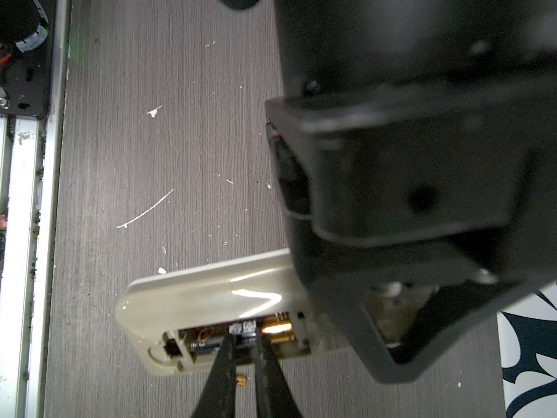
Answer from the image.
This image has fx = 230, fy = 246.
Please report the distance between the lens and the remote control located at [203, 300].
I'd say 8.6 cm.

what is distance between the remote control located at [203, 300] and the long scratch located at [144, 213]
I'd say 23.4 cm.

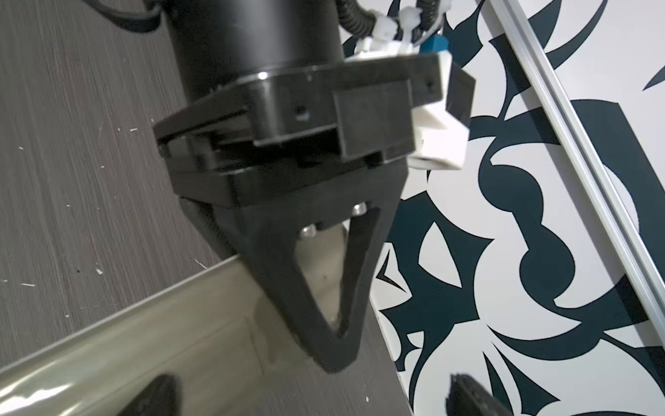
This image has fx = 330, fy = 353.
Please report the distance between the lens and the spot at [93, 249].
I'd say 34.2 cm.

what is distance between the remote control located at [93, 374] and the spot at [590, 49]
I'd say 62.3 cm.

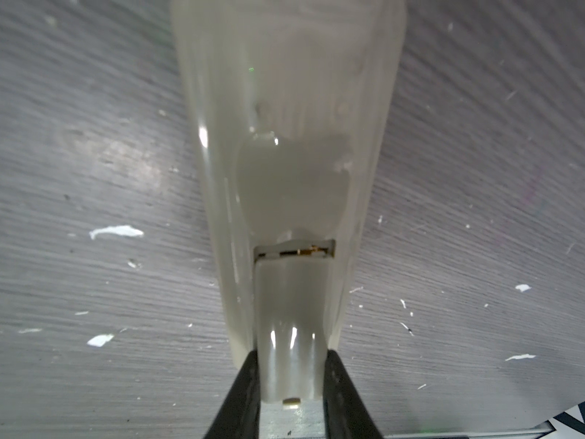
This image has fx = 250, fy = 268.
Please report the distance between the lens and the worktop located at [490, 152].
I'd say 9.1 cm.

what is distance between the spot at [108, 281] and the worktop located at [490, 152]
I'd say 15.0 cm.

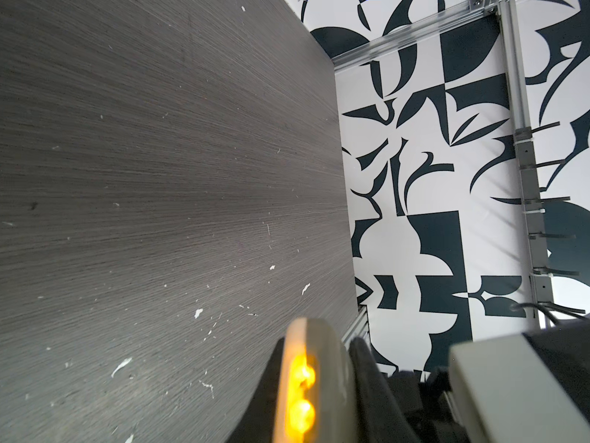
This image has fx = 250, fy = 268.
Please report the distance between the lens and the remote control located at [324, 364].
I'd say 6.5 cm.

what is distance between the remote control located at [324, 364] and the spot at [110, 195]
I'd say 23.7 cm.

